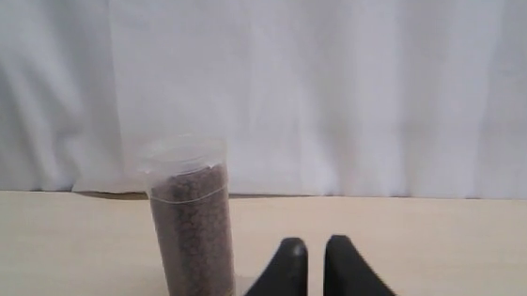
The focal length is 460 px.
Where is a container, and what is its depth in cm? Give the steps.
Location: (184, 169)
Edge pixels: (155, 227), (229, 221)
Apparent size = sqrt((229 - 155)^2 + (227 - 221)^2) = 74 px
Physical size ≈ 7.2 cm
Depth = focal length * physical size / apparent size = 460 * 7.2 / 74 = 44.8 cm
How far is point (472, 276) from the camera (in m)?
0.521
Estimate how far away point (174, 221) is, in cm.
44.2
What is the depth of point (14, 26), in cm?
71.2
